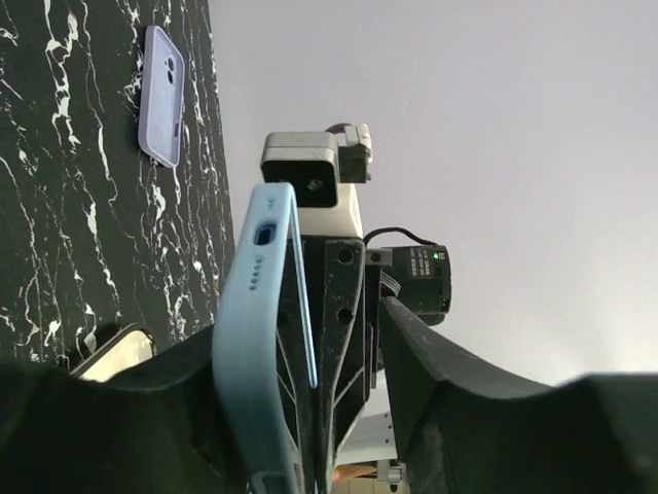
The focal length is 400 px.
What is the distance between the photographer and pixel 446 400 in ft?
0.214

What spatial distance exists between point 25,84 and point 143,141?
5.75 inches

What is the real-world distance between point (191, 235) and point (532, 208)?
623 millimetres

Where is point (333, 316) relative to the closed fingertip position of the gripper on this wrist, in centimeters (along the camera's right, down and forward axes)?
(0.3, 1.4, 5.6)

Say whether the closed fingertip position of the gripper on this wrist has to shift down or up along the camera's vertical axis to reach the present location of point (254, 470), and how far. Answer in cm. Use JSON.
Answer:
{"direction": "down", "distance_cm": 2.9}

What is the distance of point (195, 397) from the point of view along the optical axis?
0.069m

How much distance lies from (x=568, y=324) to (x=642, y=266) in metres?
0.180

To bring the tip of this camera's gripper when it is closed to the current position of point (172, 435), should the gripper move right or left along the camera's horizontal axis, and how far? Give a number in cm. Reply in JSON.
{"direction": "left", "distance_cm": 2.2}

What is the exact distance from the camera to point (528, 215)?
775mm

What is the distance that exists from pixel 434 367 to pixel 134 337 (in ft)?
1.280

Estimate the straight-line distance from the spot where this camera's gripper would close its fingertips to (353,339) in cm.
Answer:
7.9

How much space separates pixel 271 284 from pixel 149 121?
0.438 meters

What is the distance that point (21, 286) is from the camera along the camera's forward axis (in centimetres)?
28.2

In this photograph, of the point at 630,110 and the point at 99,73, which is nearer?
the point at 99,73

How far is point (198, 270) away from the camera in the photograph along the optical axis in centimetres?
59.7

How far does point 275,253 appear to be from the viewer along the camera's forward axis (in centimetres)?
9.2

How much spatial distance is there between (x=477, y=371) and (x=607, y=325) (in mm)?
948

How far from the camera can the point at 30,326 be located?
29.0 centimetres

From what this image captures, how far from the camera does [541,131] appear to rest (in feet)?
2.377

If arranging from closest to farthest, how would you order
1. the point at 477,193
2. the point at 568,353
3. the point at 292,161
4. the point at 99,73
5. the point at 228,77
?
the point at 292,161 → the point at 99,73 → the point at 228,77 → the point at 477,193 → the point at 568,353

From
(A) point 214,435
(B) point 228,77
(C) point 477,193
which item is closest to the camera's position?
(A) point 214,435

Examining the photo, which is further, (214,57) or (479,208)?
(479,208)

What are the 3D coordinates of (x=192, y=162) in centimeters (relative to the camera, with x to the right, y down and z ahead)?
(-20.0, -12.8, 57.9)

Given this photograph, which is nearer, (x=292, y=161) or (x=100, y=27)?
(x=292, y=161)

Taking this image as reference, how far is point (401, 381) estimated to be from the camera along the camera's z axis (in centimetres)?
10.3

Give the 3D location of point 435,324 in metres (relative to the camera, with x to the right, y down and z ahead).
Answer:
(0.087, 0.061, 0.333)

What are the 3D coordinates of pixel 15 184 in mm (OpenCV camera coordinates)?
(-221, -46, 279)
